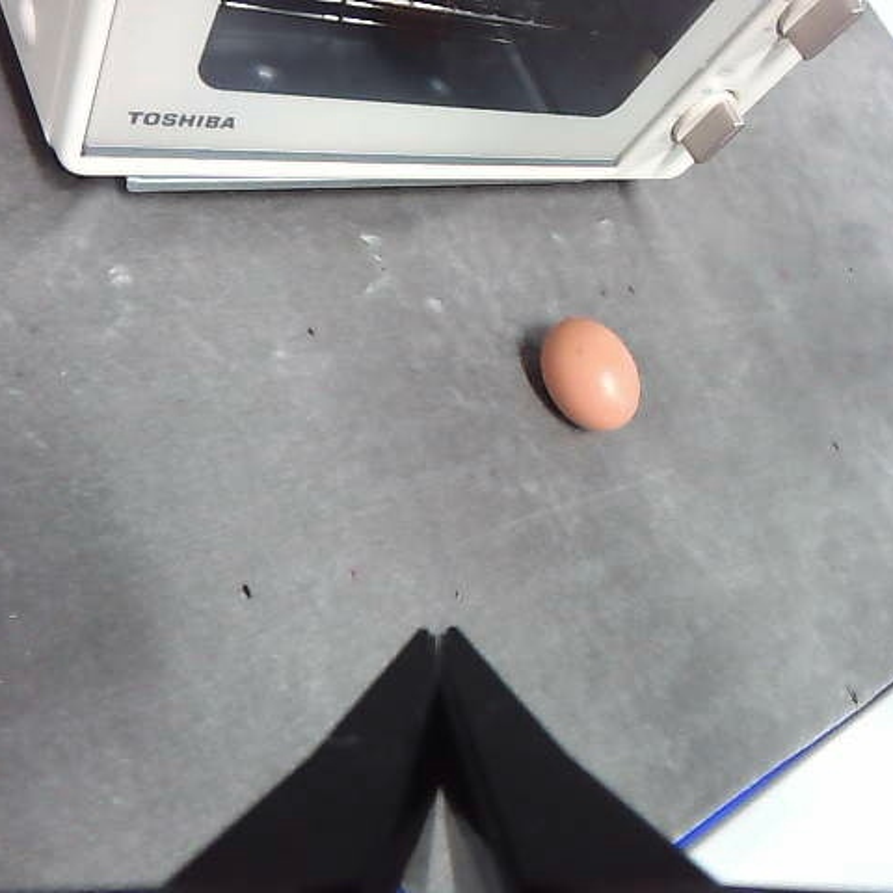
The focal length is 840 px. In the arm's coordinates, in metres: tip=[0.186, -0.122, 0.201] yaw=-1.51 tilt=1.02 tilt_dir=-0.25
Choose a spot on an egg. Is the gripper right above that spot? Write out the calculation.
Egg: pixel (592, 373)
Spot straight below the gripper: (182, 847)
Gap right in the image ~ 0.154 m
Gap up in the image ~ 0.214 m
Image right, in the arm's axes = (cos(yaw), sin(yaw)) = (cos(-1.51), sin(-1.51)) = (0.061, -0.998)
Image up, in the arm's axes = (-sin(yaw), cos(yaw)) = (0.998, 0.061)
Move = gap right * image right + gap up * image up = 0.154 * (0.061, -0.998) + 0.214 * (0.998, 0.061) = (0.223, -0.141) m
Target = tip + move = (0.186, -0.122) + (0.223, -0.141) = (0.409, -0.263) m
Length of the move = sqrt(0.223**2 + (-0.141)**2) = 0.264 m
Lined up (within 0.02 m)? 0.264 >= 0.02, so no
